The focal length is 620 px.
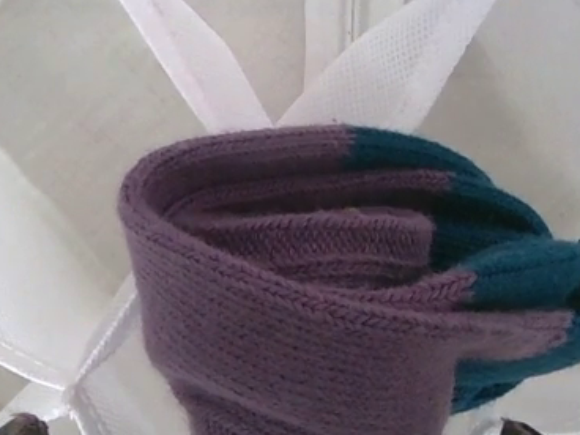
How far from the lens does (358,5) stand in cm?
17.3

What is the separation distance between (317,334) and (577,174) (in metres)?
0.14

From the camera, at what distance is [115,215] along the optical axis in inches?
7.32

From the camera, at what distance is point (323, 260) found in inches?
3.40

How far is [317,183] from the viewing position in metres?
0.09

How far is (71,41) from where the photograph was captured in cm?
17.7

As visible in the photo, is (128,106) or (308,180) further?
(128,106)

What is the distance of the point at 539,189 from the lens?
188mm

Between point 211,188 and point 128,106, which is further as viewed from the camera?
point 128,106

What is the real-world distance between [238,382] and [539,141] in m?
0.14

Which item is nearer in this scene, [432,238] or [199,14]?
[432,238]

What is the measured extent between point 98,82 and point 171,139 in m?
0.03

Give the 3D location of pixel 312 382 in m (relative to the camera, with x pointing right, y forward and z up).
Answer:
(0.003, 0.077, -0.020)

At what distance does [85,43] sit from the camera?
177 millimetres

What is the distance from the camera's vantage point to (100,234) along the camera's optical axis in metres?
0.19

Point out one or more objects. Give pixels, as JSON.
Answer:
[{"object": "rolled sock", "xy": [349, 325]}]

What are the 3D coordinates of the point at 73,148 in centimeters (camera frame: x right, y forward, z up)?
(-6.4, 18.3, 2.0)

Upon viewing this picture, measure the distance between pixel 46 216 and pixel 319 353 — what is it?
131 mm
